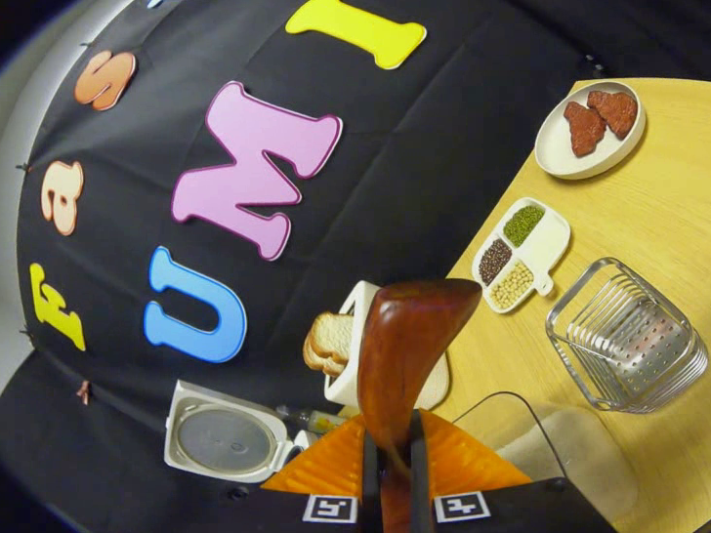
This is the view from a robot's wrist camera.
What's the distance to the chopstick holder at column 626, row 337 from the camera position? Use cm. 18.6
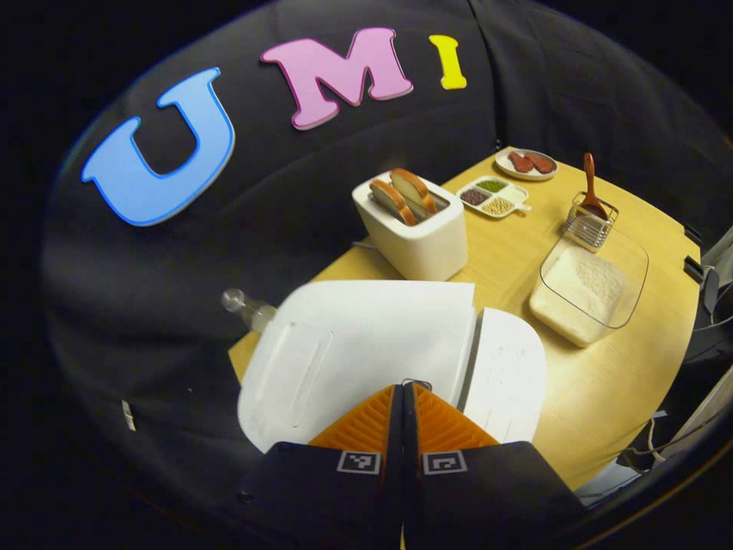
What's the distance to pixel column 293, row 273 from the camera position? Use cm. 62.1
